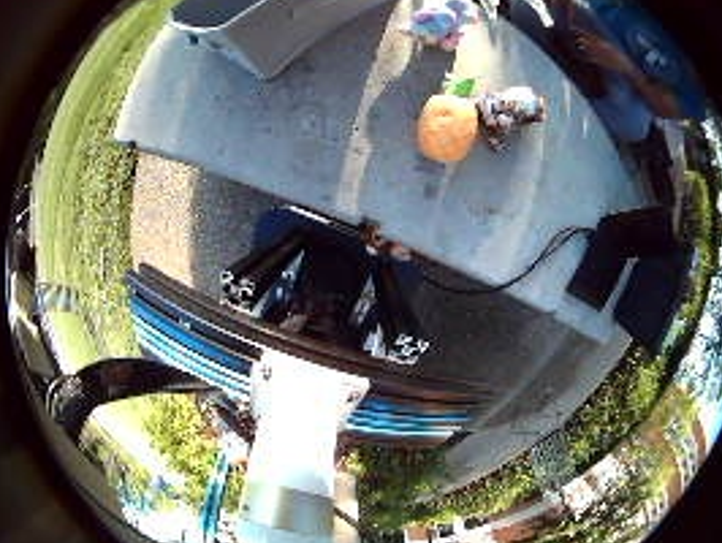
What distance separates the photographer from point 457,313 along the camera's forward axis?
1.027 metres

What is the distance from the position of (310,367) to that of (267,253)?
196 millimetres

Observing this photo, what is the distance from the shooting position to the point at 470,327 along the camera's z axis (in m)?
1.067

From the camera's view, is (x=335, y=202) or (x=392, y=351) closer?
(x=392, y=351)

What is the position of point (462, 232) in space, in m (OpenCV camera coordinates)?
(0.193, -0.074, 0.357)

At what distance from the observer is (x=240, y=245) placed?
904 millimetres

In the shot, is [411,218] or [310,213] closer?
[411,218]

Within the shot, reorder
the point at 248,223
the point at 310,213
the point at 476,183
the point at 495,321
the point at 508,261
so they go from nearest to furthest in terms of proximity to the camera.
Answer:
the point at 476,183, the point at 508,261, the point at 310,213, the point at 248,223, the point at 495,321

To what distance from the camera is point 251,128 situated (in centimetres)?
28.0

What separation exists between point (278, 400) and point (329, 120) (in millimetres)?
400

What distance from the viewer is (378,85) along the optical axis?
0.830 ft

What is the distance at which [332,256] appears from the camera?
0.553 metres

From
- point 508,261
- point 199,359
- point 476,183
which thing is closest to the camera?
point 199,359

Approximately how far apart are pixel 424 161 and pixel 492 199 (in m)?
0.153

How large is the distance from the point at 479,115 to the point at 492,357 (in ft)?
4.711

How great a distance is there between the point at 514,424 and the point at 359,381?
9.669ft

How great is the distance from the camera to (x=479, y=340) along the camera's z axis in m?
1.110

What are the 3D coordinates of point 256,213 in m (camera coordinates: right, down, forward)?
(-0.471, -0.256, 0.843)

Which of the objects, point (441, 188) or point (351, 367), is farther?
point (441, 188)

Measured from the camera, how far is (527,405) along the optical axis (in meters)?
1.527

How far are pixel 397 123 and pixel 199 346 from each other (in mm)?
436

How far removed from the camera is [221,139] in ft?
0.929

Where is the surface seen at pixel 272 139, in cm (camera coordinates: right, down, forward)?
(-15.2, -21.8, 29.0)
